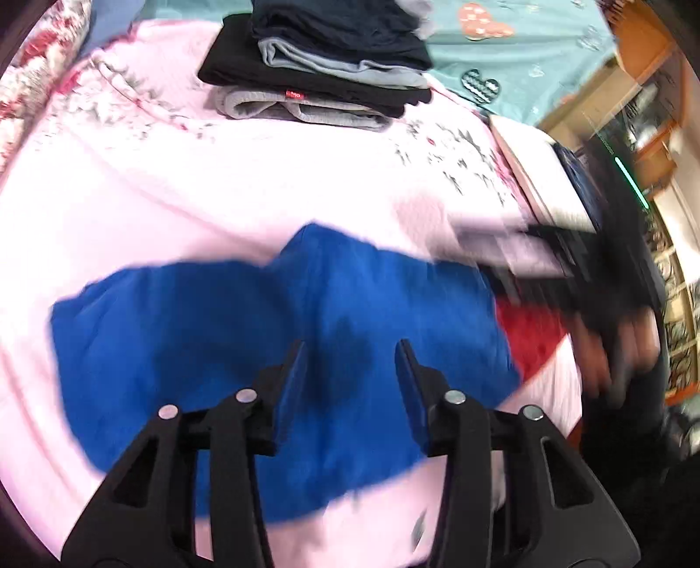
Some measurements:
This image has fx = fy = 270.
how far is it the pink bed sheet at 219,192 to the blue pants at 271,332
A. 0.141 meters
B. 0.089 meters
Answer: A
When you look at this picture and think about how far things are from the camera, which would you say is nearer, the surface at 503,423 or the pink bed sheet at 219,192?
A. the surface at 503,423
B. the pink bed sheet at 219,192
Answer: A
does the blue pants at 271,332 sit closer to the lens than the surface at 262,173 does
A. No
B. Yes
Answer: B
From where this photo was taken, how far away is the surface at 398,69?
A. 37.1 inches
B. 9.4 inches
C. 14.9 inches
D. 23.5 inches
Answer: B
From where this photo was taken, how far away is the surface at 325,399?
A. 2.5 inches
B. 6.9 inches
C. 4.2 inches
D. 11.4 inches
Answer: B
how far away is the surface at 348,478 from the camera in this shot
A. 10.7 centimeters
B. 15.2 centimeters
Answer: B
